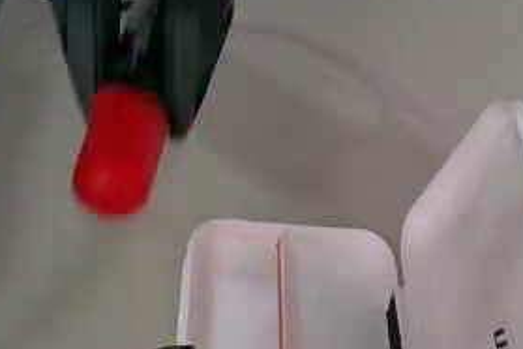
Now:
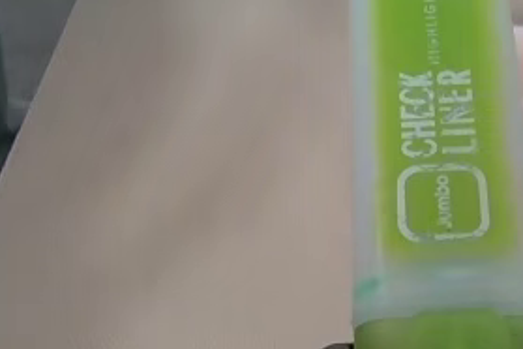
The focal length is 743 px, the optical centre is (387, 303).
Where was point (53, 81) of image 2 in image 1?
out of view
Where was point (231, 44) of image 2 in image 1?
[67, 224]
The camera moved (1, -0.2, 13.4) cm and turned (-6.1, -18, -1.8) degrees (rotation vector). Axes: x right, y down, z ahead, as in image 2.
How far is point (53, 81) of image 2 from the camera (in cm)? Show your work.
Same point in image 1: out of view, so can't triangulate
Depth: about 18.6 cm
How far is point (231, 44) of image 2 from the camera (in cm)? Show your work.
Same point in image 1: (67, 224)
Lens distortion: small
With the camera's turn undone = (67, 224) rotated by (6.1, 18, 1.8) degrees = (319, 146)
Disparity in y = 146 - 44 = 102 px
Pixels from centre = 146 - 303 = -157 px
Depth = (focal length * move down - pixels from centre * move ahead) / disparity = (743 * (-0.2) - (-157) * 13.4) / 102 = (-148.6 - (-2103.8)) / 102 = 1955.2 / 102 = 19.2 cm
